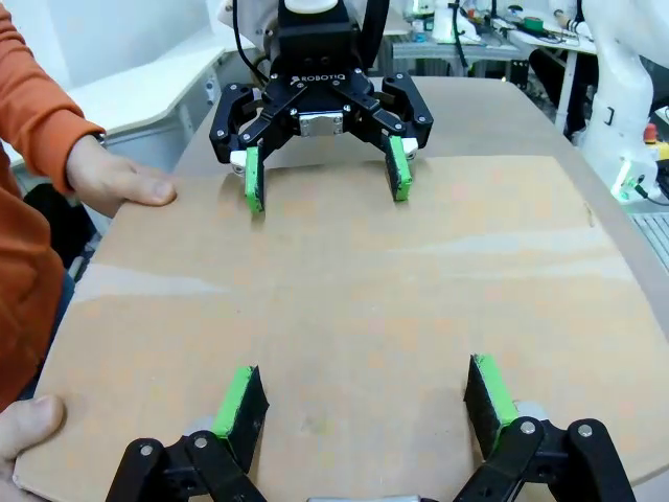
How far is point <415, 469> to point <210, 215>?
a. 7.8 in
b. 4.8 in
a.

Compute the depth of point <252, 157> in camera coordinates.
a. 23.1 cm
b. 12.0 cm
a.

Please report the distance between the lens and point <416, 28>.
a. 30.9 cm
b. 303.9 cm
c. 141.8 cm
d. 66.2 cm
c.

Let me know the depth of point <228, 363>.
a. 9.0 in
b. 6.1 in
b.

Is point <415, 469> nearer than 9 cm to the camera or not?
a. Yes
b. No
b.

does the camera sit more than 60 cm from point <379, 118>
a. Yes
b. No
b.

